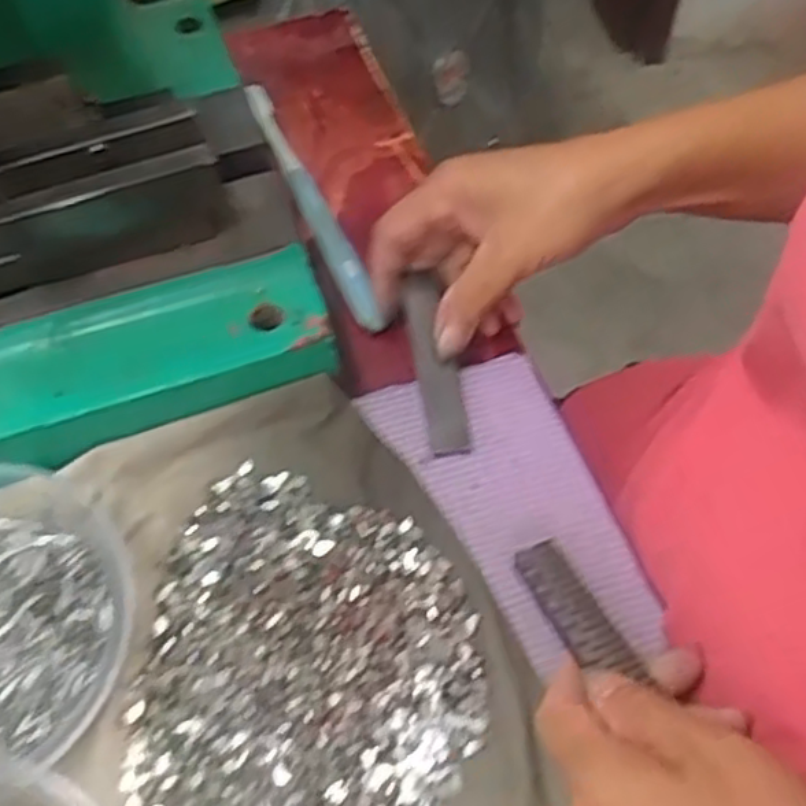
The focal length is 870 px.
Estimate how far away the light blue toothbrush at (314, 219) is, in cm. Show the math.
Opposite edges: (254, 84), (378, 332)
Physical span across the view ≈ 15.0 cm
Span in pixels = √((378 − 254)² + (332 − 84)²) = 277 px
Distance = focal length × physical span ÷ span in pixels = 870 × 15.0 ÷ 277 = 47.1 cm
